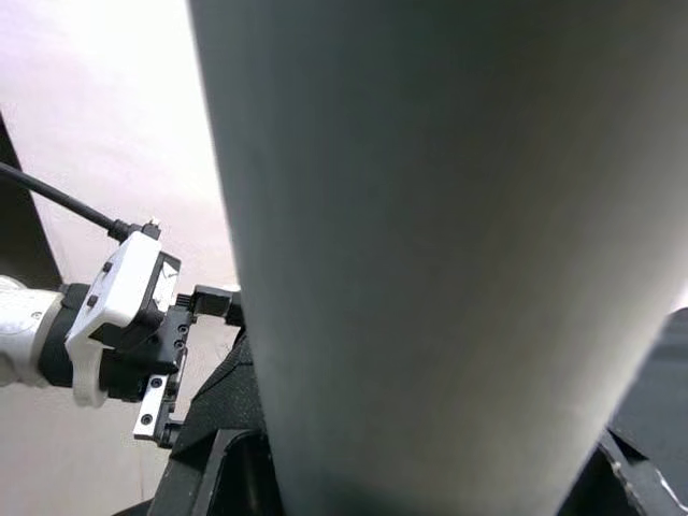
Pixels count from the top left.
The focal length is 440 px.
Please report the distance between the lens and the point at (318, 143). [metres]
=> 0.042
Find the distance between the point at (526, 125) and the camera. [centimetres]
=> 3.9
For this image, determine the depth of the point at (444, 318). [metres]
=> 0.047
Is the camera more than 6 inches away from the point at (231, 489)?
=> No.
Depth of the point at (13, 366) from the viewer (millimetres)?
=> 235
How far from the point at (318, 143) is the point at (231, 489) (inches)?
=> 2.0
